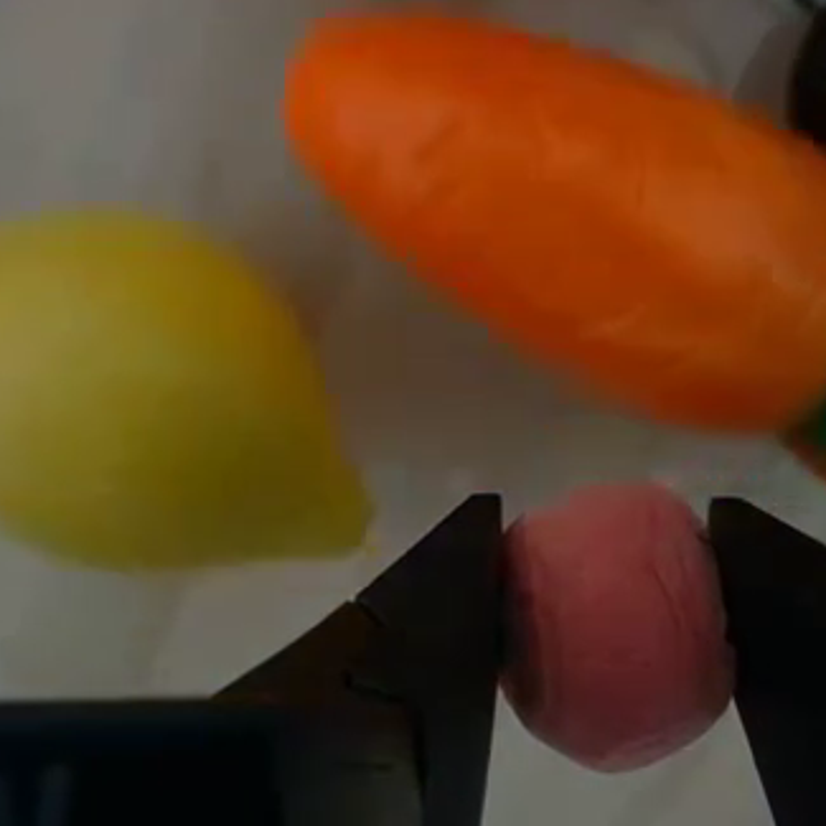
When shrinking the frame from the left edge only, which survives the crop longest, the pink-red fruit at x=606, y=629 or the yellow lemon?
the pink-red fruit
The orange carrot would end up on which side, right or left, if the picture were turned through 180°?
left
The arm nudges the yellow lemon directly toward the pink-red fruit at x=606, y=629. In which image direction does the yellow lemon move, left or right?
right
